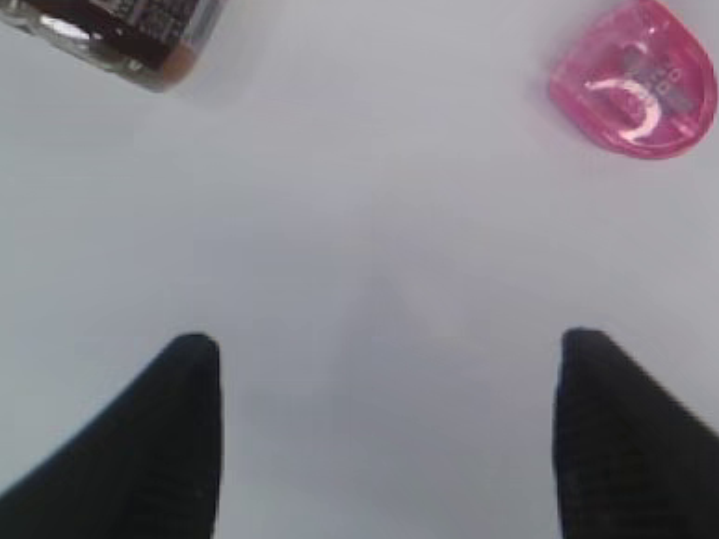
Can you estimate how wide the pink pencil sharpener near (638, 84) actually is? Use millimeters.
Somewhere near 40 millimeters.

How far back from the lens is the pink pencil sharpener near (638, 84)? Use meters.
Its depth is about 0.241 meters.

